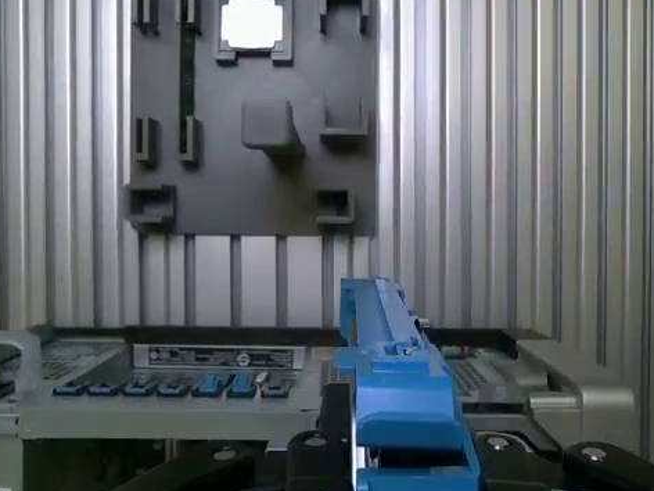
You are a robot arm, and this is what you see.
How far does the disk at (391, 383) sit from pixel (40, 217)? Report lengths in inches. 17.2 in.
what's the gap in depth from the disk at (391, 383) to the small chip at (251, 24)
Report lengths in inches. 13.1 in.
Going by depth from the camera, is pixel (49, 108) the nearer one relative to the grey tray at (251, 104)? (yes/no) No.
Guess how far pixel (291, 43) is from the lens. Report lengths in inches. 17.7 in.
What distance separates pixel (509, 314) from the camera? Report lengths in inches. 18.3 in.
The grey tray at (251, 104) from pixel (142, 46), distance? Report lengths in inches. 7.6 in.
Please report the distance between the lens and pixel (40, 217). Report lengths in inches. 18.3 in.
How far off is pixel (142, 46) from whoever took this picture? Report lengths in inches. 18.0 in.
